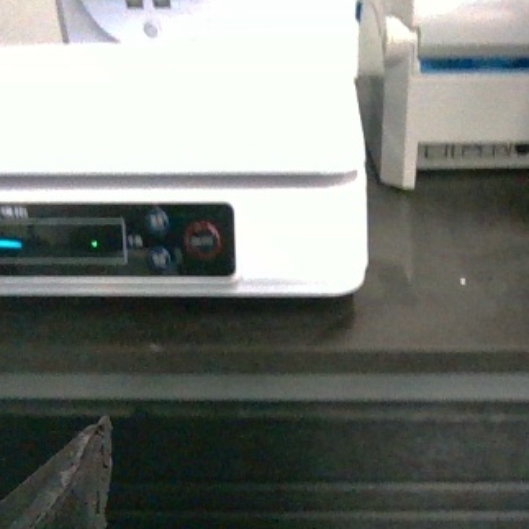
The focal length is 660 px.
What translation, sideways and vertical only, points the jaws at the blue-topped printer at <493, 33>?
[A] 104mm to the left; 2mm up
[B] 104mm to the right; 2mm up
B
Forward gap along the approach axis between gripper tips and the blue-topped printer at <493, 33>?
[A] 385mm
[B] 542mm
A
